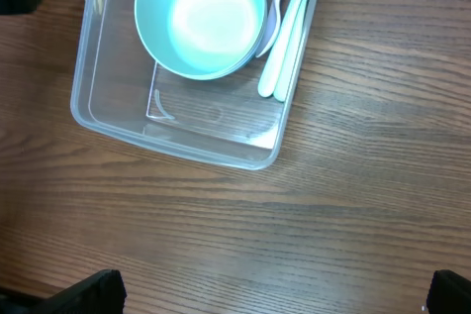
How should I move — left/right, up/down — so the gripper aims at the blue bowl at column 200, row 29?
3.0 inches left and 2.6 inches up
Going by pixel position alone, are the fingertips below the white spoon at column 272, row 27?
Yes
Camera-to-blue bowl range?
Roughly 13.0 inches
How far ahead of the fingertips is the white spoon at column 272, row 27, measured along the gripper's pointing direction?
Roughly 11.2 inches
